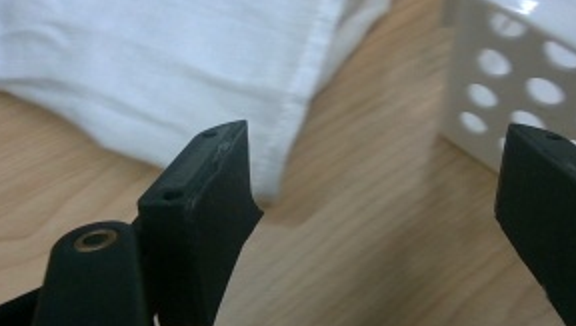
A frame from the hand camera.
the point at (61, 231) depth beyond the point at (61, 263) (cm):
10.6
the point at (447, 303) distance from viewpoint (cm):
13.5
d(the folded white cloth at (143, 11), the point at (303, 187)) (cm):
8.6
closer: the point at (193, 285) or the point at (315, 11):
point at (193, 285)
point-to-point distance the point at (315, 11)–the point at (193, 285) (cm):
10.1
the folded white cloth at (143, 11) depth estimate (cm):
16.1
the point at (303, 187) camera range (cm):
16.2
